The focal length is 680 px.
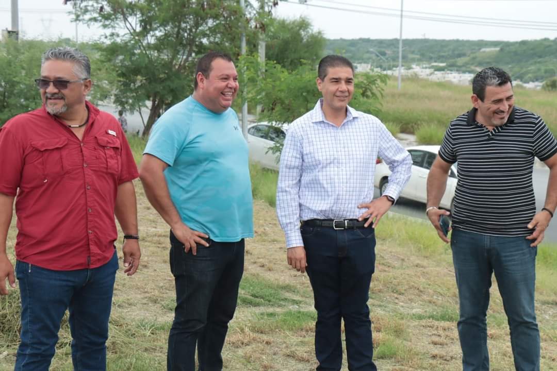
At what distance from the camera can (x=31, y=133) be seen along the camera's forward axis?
315 centimetres

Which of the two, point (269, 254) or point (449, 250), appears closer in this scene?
point (269, 254)

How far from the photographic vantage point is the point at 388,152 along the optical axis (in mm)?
4121

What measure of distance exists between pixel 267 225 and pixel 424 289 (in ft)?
10.4

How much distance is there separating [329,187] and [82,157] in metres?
1.37

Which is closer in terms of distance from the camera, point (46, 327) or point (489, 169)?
point (46, 327)

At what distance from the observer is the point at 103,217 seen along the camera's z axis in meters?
3.34

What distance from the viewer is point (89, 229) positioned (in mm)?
3281

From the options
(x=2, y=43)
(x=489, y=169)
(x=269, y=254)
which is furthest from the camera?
(x=2, y=43)

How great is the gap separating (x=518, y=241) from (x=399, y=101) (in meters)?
33.3

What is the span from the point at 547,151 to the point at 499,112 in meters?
0.36

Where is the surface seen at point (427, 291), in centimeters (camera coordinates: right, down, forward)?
(153, 109, 696)

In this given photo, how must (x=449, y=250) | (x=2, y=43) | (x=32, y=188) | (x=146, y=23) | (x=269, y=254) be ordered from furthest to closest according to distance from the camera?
(x=146, y=23) → (x=2, y=43) → (x=449, y=250) → (x=269, y=254) → (x=32, y=188)

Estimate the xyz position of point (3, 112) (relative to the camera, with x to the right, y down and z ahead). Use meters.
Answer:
(-5.06, -1.34, 12.52)

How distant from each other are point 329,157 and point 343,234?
1.46ft

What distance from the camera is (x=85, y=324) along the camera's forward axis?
3.40 metres

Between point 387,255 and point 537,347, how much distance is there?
15.2 feet

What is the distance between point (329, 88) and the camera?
12.9 feet

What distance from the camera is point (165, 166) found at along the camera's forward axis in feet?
12.0

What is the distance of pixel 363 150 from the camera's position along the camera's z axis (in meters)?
3.93

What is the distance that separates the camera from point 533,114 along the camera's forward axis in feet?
12.7

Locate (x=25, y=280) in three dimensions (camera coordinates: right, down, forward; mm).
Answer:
(-1194, 446, 3203)

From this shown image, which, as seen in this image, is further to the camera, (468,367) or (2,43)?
(2,43)
